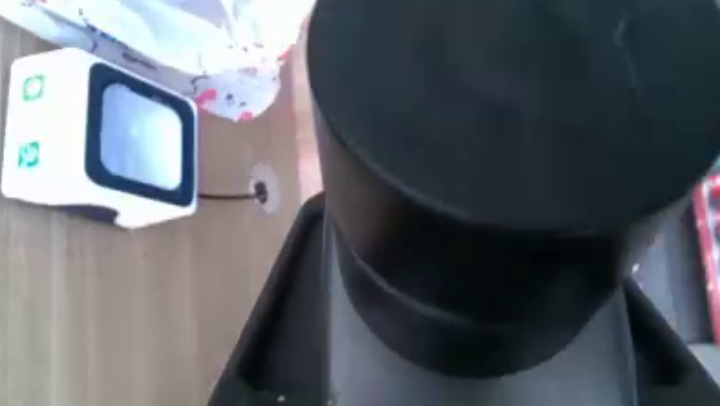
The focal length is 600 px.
**From the viewpoint of this shot, is the scanner at pixel column 106, row 143 under 90 cm away? Write 1 for yes and 0 for no.**
1

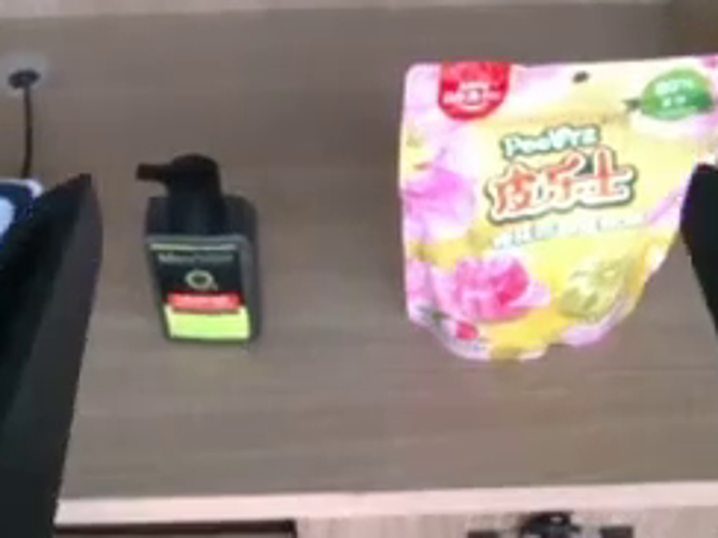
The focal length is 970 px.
**From the viewpoint of this shot, is the bottle at pixel column 198, row 257 under 27 cm away? Write 1 for yes and 0 for no.**
0

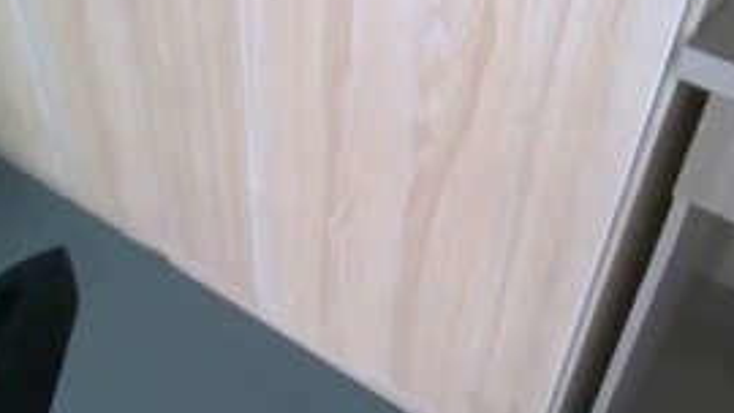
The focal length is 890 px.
**From the viewpoint of this shot, is point column 9, row 210 under 100 cm away? Write 1 for yes and 0 for no.**
0

